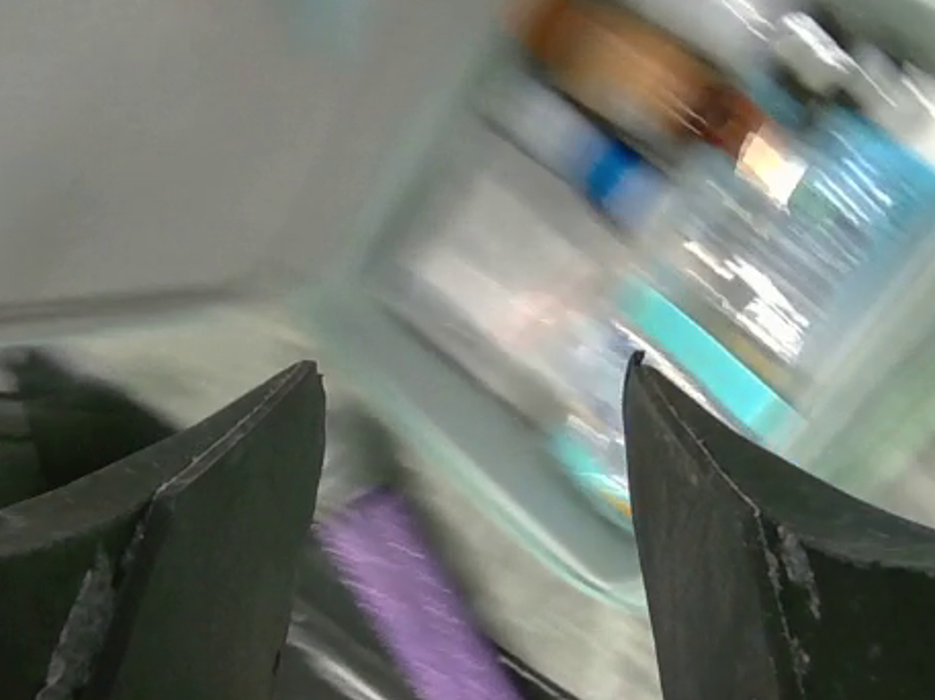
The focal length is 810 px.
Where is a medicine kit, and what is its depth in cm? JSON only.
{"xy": [532, 101], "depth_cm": 38.8}
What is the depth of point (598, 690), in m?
0.397
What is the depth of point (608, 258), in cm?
37.3
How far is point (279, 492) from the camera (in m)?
0.119
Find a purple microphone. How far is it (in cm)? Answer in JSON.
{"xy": [369, 531], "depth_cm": 40.6}
